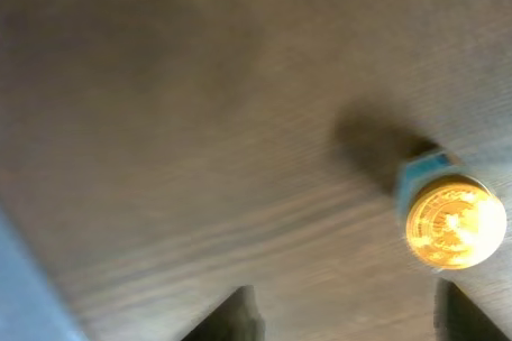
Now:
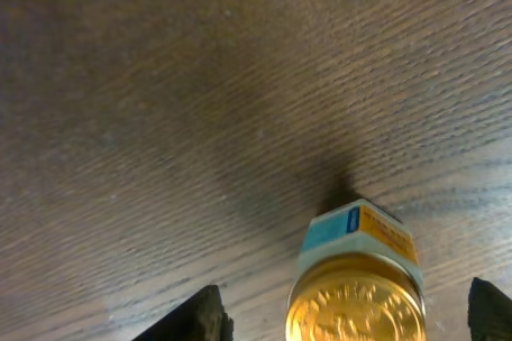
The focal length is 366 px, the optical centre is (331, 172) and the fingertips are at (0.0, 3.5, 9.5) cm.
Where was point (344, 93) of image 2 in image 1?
[440, 71]
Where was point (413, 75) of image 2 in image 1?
[491, 62]
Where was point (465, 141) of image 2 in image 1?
out of view
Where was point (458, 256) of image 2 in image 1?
[509, 198]
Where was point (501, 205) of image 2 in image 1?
out of view
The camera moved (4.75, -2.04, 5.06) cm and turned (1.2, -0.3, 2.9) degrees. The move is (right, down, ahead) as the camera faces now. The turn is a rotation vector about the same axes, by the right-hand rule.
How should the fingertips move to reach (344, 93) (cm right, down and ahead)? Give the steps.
Same point in image 1: (440, 71)
Lens distortion: small
Without the rotation = (440, 71) rotated by (-1.2, 0.3, -2.9) degrees = (436, 74)
Shift in x = 436 - 344 = 92 px
Pixels from centre = 436 - 331 = 105 px
Depth = (focal length × move right - pixels from centre × move ahead) / shift = (366 × 4.75 - 105 × 5.06) / 92 = (1738.5 - 531.3) / 92 = 1207.2 / 92 = 13.1 cm
Right of the camera = (x - centre x) × depth / focal length = (344 - 331) × 13.1 / 366 = 0.5 cm
Down from the camera = (y - centre y) × depth / focal length = (93 - 172) × 13.1 / 366 = -2.8 cm
Offset = (right, down, depth) - fingertips = (0.5, -2.8, 13.1) - (0.0, 3.5, 9.5) = (0.5, -6.3, 3.6) cm
Would the fingertips close on that exact spot? no
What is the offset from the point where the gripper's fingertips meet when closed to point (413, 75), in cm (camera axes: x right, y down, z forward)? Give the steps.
Same point in image 1: (491, 62)
Lens distortion: small
Without the rotation = (491, 62) rotated by (-1.2, 0.3, -2.9) degrees = (487, 62)
Shift in x = 487 - 413 = 74 px
Pixels from centre = 487 - 331 = 156 px
Depth = (focal length × move right - pixels from centre × move ahead) / shift = (366 × 4.75 - 156 × 5.06) / 74 = (1738.5 - 789.36) / 74 = 949.14 / 74 = 12.8 cm
Right of the camera = (x - centre x) × depth / focal length = (413 - 331) × 12.8 / 366 = 2.9 cm
Down from the camera = (y - centre y) × depth / focal length = (75 - 172) × 12.8 / 366 = -3.4 cm
Offset = (right, down, depth) - fingertips = (2.9, -3.4, 12.8) - (0.0, 3.5, 9.5) = (2.9, -6.9, 3.3) cm
Would the fingertips close on that exact spot? no
